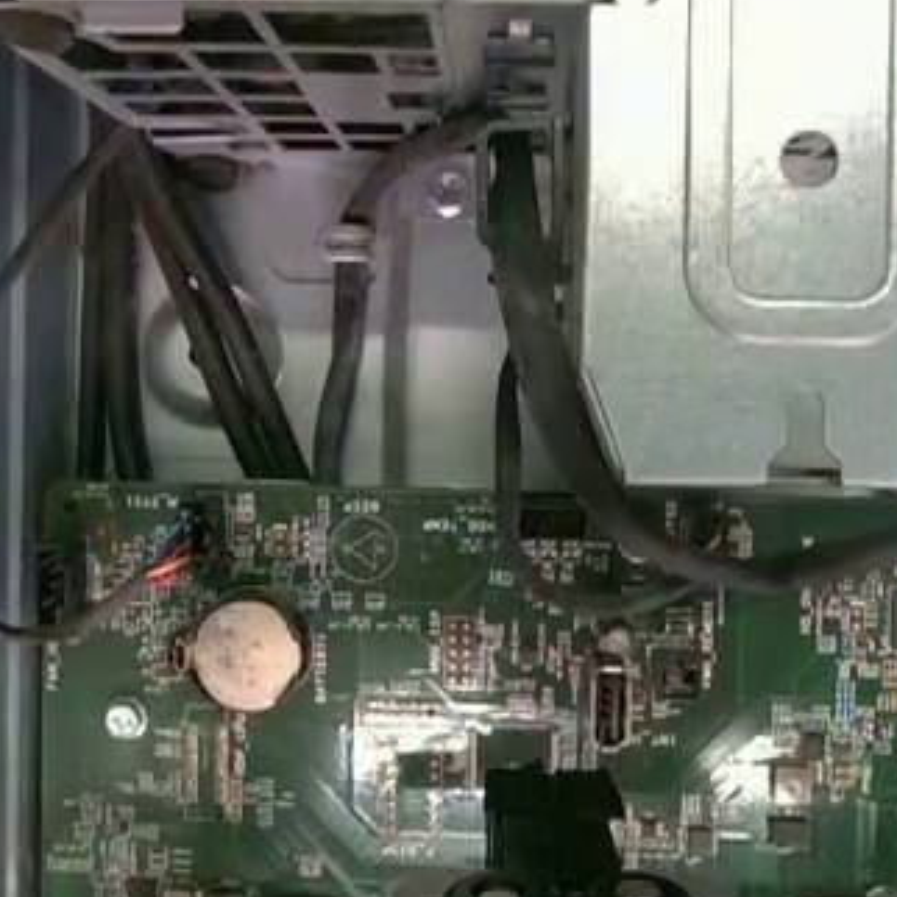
Q: i need the depth for the metal drive bracket
Answer in centimetres. Reply in plain English.
A: It's roughly 12.0 centimeters from the lens.
Q: Determine the physical width of the round coin battery. Answer in centimetres. Reply in plain English.
A: That'd be about 2.0 centimeters.
Q: Let me know the depth of the round coin battery. Answer in centimetres. Reply in plain English.
A: Roughly 19.9 centimeters.
